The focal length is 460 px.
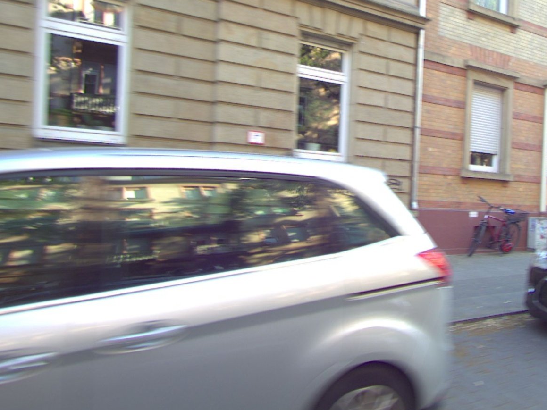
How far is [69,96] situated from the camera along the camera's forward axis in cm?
1122

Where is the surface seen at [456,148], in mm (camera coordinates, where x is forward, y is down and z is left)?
(9451, -1154, -3880)

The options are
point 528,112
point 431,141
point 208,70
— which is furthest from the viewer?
point 528,112

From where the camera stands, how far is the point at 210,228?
3282 mm

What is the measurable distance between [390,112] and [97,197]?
7340mm

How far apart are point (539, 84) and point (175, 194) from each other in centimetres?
1118

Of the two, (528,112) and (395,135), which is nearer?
(395,135)

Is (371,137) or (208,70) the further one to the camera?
(371,137)

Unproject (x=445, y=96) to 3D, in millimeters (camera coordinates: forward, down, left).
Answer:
(9255, -2186, -3584)

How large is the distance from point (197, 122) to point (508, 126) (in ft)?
23.3

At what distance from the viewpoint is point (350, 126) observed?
325 inches

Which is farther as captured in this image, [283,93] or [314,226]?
[283,93]

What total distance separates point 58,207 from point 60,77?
608cm

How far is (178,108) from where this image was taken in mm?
7188

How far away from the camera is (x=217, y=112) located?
7.25 meters

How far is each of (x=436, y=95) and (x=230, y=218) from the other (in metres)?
7.30

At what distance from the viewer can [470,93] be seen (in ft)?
32.1

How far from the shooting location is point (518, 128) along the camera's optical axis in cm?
1021

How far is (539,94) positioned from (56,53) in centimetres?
1011

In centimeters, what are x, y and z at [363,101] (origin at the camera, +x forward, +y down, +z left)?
(833, -182, -166)

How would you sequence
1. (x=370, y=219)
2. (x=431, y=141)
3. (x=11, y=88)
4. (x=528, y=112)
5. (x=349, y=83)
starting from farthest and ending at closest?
(x=528, y=112) > (x=431, y=141) > (x=349, y=83) > (x=11, y=88) > (x=370, y=219)

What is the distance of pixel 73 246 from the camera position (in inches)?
120

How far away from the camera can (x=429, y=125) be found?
916 cm
